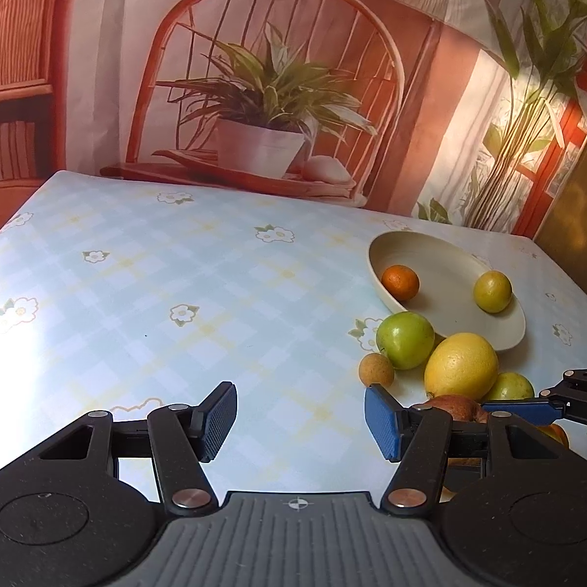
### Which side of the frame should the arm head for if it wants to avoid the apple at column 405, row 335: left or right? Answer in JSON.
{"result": "left"}

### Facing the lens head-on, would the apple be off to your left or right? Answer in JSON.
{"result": "left"}

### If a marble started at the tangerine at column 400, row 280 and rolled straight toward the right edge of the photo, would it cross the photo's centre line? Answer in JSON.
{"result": "no"}

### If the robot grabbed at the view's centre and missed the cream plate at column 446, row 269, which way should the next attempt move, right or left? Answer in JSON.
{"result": "right"}

